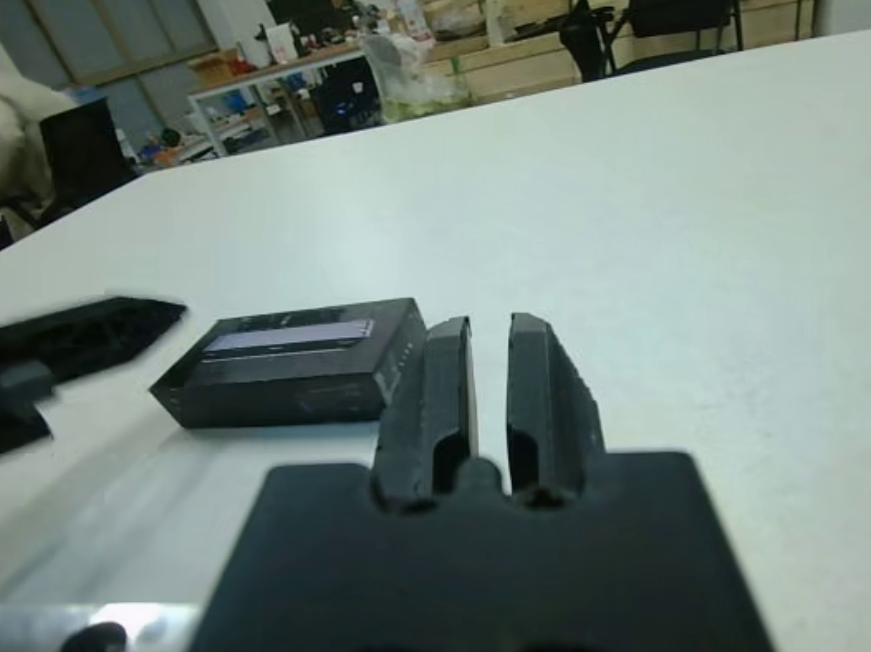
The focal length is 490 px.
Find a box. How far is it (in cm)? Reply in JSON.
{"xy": [277, 389], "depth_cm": 20.2}
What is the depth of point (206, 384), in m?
0.209
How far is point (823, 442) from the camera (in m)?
0.148
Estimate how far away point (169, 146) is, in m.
3.740
